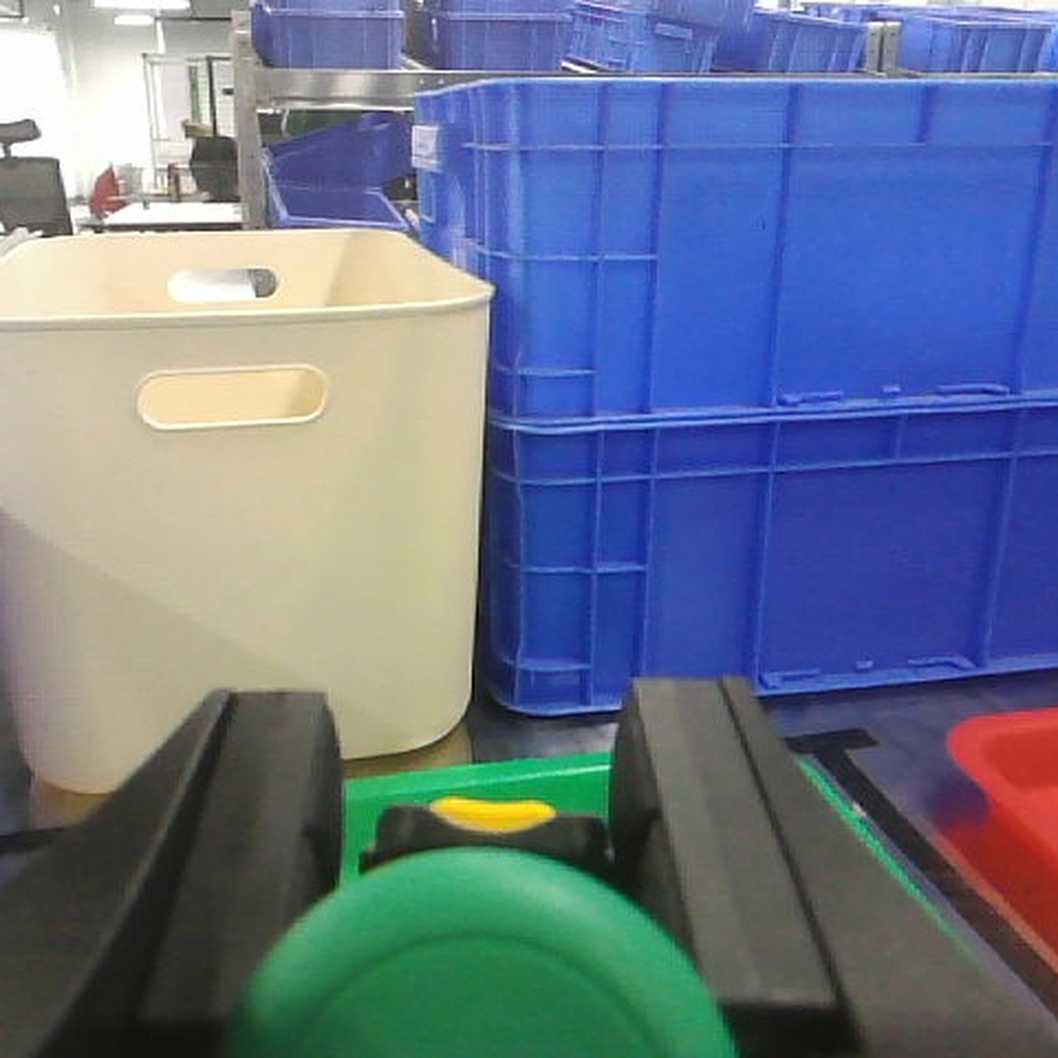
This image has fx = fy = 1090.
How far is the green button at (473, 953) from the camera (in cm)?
7.5
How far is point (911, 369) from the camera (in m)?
0.56
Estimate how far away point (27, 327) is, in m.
0.43
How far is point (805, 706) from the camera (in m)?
0.59
